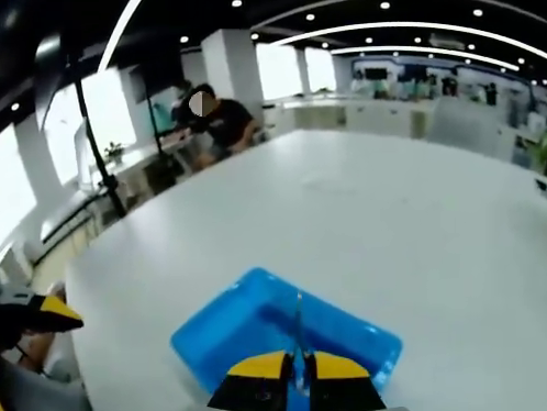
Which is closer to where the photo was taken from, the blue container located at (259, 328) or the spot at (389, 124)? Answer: blue container located at (259, 328)
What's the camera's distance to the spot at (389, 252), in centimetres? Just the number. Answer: 29.3
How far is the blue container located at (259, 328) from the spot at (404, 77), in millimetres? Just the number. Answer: 5751
